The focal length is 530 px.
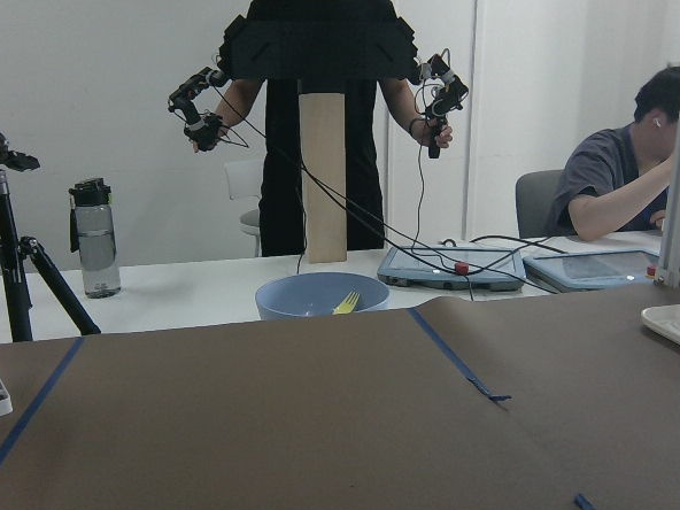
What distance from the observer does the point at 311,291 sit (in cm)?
85.1

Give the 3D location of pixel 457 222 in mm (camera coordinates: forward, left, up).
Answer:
(2731, -602, 168)

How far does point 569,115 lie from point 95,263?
8.055 ft

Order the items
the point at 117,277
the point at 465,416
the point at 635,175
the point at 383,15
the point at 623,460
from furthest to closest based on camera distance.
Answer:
1. the point at 635,175
2. the point at 383,15
3. the point at 117,277
4. the point at 465,416
5. the point at 623,460

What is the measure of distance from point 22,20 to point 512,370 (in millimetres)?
2367

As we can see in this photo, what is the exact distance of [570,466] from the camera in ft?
1.26

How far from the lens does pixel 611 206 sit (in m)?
1.36

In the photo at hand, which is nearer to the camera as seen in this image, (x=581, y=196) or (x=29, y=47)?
(x=581, y=196)

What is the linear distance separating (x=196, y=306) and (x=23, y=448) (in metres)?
0.59

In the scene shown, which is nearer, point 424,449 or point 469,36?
point 424,449

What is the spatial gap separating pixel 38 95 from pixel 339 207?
163.5cm

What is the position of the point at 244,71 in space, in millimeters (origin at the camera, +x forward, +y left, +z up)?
(1138, 205, 391)

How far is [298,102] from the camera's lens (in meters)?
1.28

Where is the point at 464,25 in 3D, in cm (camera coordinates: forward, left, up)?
(249.9, -58.5, 107.6)

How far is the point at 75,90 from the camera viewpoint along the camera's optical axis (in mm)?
2194

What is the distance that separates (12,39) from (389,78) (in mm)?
1738

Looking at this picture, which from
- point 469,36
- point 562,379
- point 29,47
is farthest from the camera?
point 469,36

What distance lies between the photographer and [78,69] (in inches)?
85.75

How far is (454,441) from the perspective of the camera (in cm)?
41.6

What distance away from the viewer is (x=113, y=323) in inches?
36.85

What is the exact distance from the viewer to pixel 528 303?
2.295 ft

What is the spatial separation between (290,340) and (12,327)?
386 mm
